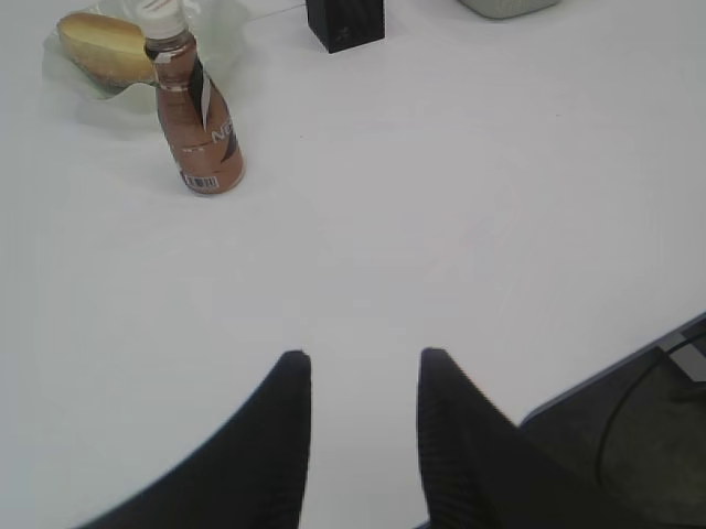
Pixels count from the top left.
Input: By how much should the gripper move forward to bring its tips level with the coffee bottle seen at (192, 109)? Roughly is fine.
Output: 34 cm.
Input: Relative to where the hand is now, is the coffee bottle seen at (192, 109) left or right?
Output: Left.
